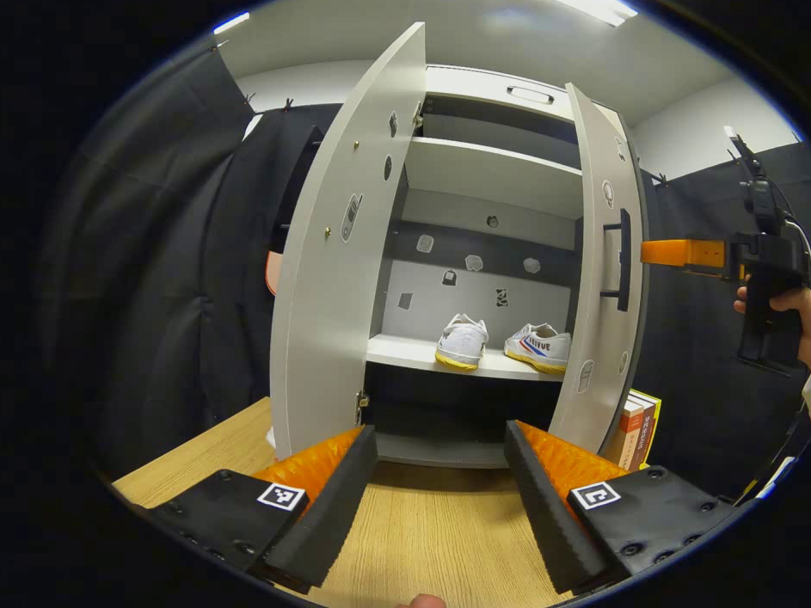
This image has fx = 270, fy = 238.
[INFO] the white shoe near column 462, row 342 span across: 6.8 centimeters
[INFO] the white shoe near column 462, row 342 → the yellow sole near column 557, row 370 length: 18.5 centimeters
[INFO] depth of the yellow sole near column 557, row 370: 43.7 centimeters
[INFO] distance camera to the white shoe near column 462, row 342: 41.4 centimeters
